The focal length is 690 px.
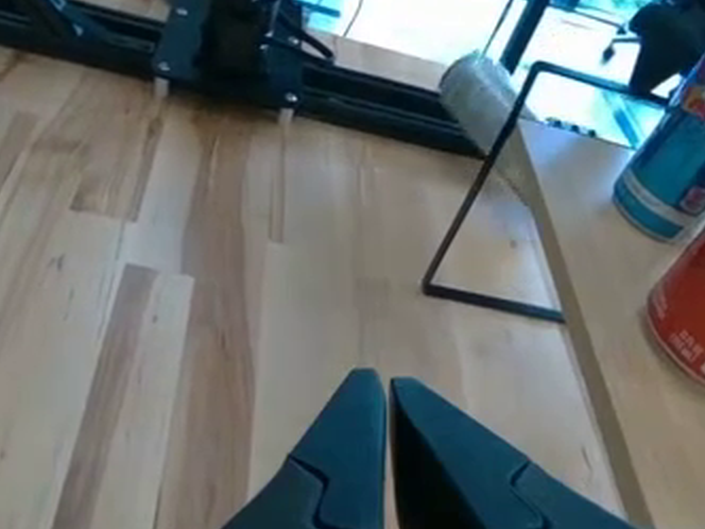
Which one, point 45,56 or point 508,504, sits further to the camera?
point 45,56

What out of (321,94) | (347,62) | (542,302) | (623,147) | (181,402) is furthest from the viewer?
(347,62)

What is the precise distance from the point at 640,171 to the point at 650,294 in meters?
0.079

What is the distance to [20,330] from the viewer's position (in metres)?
0.370

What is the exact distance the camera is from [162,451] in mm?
346

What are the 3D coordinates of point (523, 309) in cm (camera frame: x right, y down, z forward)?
(12.8, 3.4, 51.7)

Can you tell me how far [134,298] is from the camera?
411 millimetres

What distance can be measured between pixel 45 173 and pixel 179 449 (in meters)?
0.230

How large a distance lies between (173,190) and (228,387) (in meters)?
0.174

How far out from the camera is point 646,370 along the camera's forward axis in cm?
27.6

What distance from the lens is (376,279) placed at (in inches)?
19.37

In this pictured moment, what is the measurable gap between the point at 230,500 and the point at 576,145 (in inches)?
10.72

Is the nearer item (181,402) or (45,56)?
(181,402)

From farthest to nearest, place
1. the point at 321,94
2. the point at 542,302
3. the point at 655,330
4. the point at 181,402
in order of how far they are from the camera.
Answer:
the point at 321,94 → the point at 542,302 → the point at 181,402 → the point at 655,330

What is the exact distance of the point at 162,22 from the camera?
2.073ft

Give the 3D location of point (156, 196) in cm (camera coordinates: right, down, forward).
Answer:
(-13.9, -4.8, 48.3)

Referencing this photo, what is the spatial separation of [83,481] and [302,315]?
17.2 centimetres

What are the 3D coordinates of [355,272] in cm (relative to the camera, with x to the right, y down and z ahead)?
(0.2, 0.6, 49.0)

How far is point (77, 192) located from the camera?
0.462 m

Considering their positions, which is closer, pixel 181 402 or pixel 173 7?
pixel 181 402

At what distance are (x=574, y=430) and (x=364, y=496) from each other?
41.6cm

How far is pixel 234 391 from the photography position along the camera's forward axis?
15.17 inches

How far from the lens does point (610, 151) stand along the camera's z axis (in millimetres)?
404
